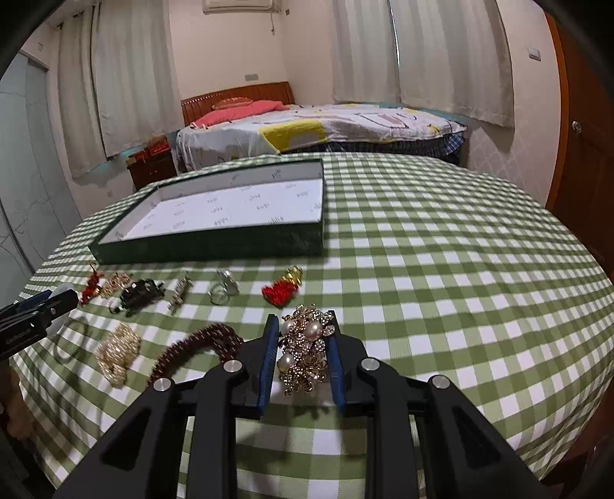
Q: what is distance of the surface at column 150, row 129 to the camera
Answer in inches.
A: Around 69.3 inches.
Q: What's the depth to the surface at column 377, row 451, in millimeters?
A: Around 40 millimeters.
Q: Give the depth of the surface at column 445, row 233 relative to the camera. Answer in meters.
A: Around 0.219 meters.
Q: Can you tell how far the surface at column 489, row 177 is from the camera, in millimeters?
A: Around 366 millimeters.
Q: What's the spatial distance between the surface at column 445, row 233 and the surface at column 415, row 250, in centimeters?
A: Around 5.5 centimeters.
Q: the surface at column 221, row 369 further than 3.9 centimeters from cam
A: Yes.
